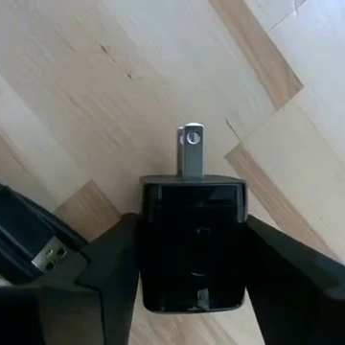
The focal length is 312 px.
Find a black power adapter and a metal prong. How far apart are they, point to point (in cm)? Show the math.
Black power adapter: pixel (192, 253), depth: about 8.7 cm
Metal prong: pixel (191, 147), depth: about 9.6 cm
Gap in the image plane: about 3.0 cm
Depth gap = 9.6 - 8.7 = 0.9 cm
Straight-line distance = sqrt(gap in the image plane^2 + depth gap^2) = sqrt(3.0^2 + 0.9^2) = 3.1 cm
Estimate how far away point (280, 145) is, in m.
0.124
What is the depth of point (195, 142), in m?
0.096
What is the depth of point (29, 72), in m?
0.108
